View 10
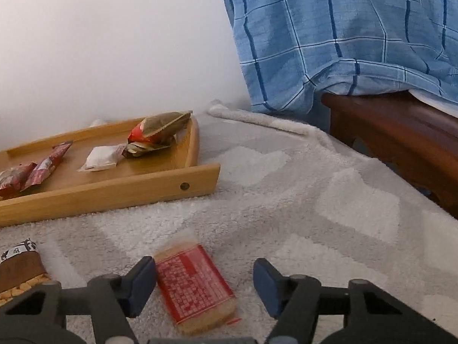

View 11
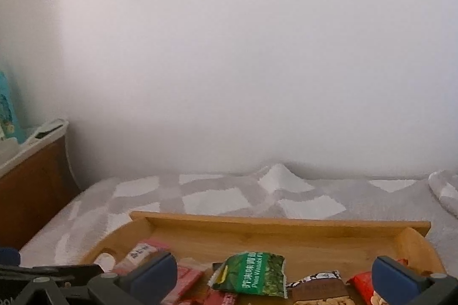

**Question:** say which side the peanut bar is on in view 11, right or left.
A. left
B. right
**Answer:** B

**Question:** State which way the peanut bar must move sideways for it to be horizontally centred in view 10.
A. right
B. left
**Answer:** A

